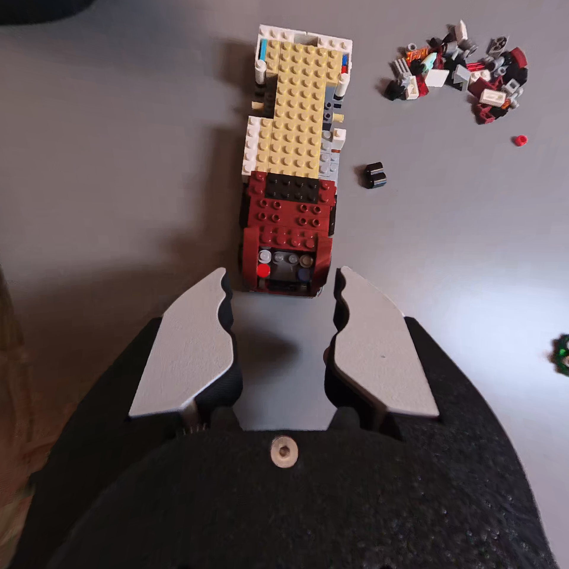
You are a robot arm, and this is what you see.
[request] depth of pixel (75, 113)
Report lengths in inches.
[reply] approximately 6.5 inches
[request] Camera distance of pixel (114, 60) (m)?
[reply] approximately 0.170 metres
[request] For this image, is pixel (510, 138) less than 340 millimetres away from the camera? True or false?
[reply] true
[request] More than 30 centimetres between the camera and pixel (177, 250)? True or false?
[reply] false
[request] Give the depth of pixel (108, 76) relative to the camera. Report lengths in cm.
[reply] approximately 16.8 centimetres
